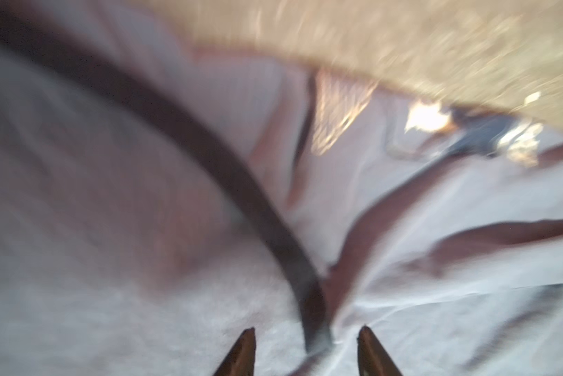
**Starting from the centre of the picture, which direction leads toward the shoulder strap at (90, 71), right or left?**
Left.

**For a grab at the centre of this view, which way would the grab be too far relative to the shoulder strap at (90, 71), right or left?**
Right.

